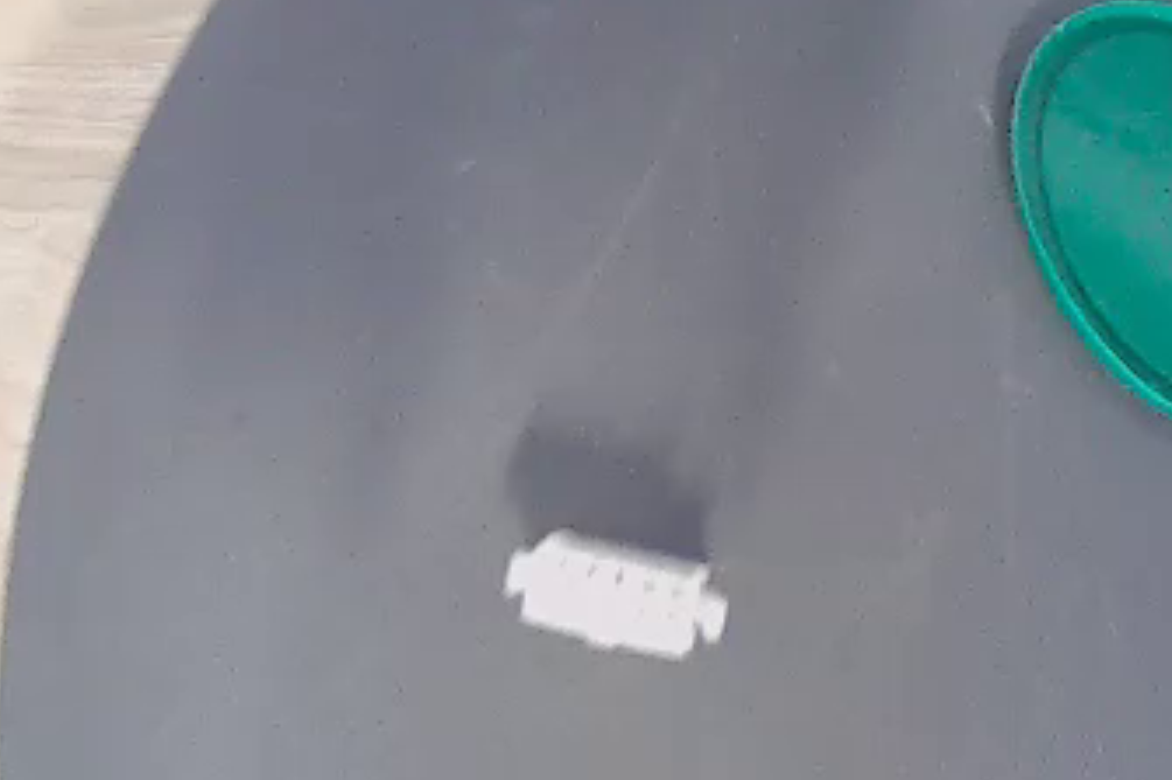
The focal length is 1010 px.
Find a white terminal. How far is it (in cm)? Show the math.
Position in the image: (610, 596)
Endpoints: (509, 572), (723, 624)
Size in the image = sqrt((723 - 509)**2 + (624 - 572)**2) = 220 px
Physical size ~ 3.0 cm
Distance from the camera = focal length * physical size / size in the image = 1010 * 3.0 / 220 = 13.8 cm
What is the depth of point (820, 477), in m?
0.15
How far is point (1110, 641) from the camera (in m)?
0.15
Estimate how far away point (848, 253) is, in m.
0.16
